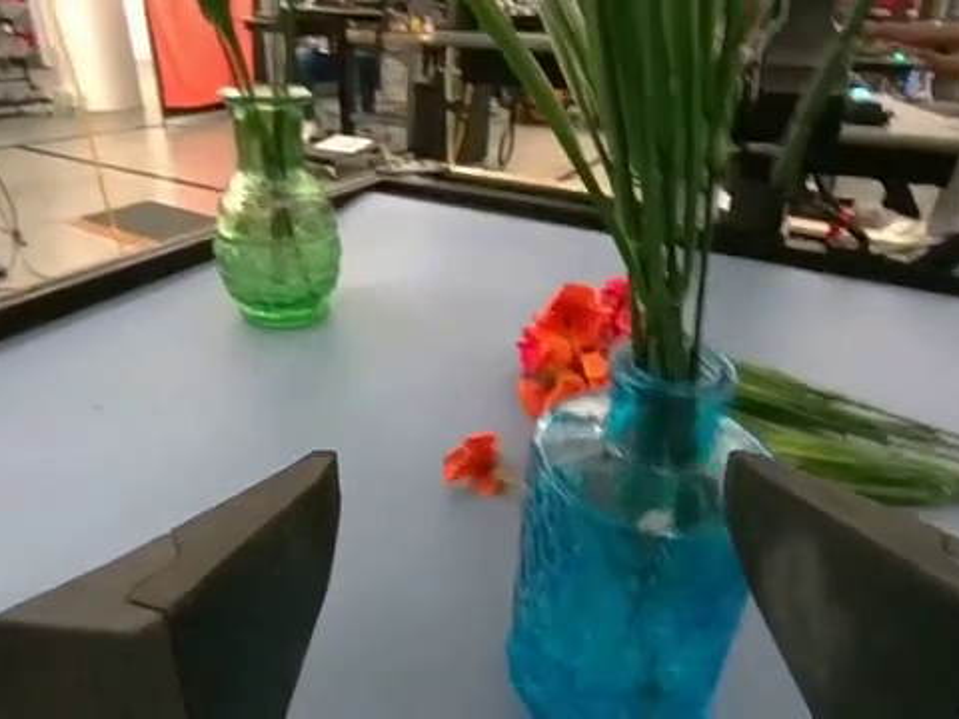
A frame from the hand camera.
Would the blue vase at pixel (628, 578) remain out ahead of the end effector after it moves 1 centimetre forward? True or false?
true
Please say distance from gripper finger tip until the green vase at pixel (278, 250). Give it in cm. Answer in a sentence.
Measured at the fingertips, my distance to the green vase at pixel (278, 250) is 30.5 centimetres.
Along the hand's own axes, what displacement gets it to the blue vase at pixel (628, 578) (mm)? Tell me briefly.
It's 24 millimetres right, 40 millimetres down and 25 millimetres forward.
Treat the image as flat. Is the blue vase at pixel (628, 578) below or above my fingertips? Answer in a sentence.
The blue vase at pixel (628, 578) appears below the fingertips in the image.
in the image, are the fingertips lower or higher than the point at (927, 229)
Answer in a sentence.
In the image, the fingertips appear lower than the point at (927, 229).
